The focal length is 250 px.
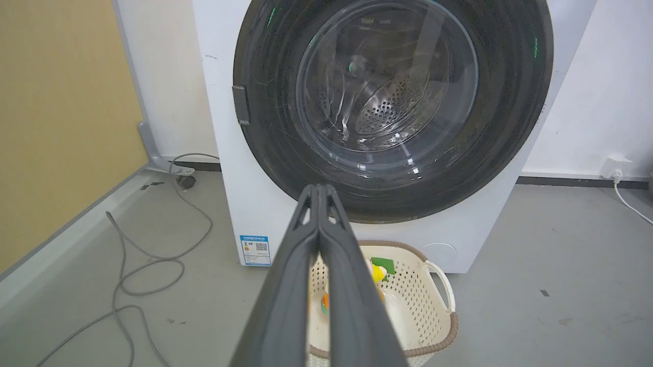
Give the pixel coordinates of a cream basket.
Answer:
(433, 300)

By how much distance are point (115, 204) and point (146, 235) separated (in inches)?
9.95

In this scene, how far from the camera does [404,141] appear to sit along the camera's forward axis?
51.3 centimetres

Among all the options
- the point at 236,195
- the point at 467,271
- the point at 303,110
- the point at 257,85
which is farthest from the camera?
the point at 467,271

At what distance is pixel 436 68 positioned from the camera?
435mm

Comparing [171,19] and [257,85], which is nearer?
[257,85]

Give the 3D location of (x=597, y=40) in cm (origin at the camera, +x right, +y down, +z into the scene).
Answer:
(96.2, -48.7, 81.4)

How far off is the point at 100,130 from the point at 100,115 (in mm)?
49

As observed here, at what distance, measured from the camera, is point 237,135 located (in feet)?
1.541

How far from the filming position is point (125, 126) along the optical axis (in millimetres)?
907

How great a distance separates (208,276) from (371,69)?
65.7cm

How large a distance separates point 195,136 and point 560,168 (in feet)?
5.300

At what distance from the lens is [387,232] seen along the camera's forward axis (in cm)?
59.0

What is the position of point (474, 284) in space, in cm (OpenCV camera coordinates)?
(40.9, 29.3, 67.4)

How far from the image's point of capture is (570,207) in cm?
97.0

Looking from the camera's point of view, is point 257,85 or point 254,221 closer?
point 257,85

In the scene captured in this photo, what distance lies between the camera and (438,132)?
1.602ft

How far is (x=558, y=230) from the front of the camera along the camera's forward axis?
2.824 feet

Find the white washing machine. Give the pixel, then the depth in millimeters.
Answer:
(228,173), 517 millimeters
